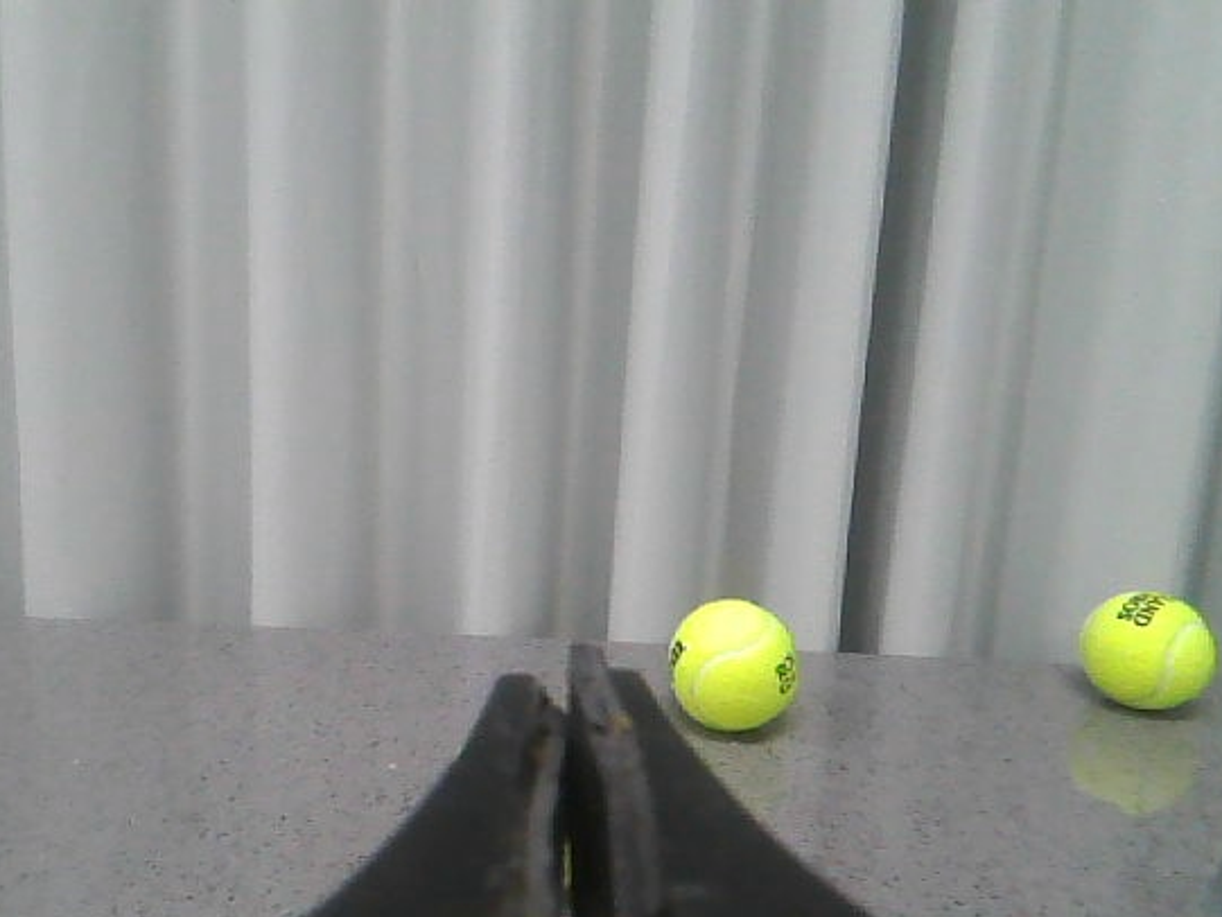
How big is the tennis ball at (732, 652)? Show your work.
Actual size ≈ 6.8 cm
Endpoints: (724, 599), (744, 730)
Apparent size = √((744 - 724)² + (730 - 599)²) = 133 px
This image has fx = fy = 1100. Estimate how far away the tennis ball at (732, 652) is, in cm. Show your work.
Distance = focal length · actual size / apparent size = 1100 · 6.8 / 133 = 56.2 cm
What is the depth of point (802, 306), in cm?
67.0
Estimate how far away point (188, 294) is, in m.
0.687
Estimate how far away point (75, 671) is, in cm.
63.9
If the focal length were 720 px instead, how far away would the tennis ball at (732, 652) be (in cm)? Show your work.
Distance = focal length · actual size / apparent size = 720 · 6.8 / 133 = 36.8 cm
